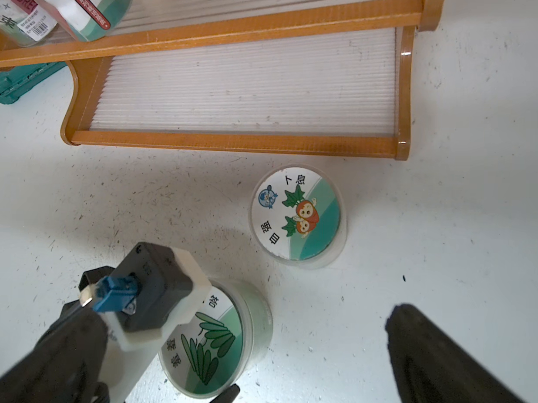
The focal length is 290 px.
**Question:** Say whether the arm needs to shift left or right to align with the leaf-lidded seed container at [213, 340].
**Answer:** left

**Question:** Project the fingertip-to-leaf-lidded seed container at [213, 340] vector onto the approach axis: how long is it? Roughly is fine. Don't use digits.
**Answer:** ninety millimetres

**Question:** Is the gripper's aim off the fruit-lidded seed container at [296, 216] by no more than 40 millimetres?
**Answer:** nope

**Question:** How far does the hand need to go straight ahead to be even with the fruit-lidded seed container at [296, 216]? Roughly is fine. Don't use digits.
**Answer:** one hundred forty millimetres

